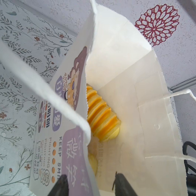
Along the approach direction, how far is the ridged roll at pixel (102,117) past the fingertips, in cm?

14.3

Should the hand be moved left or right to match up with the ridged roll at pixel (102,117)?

right

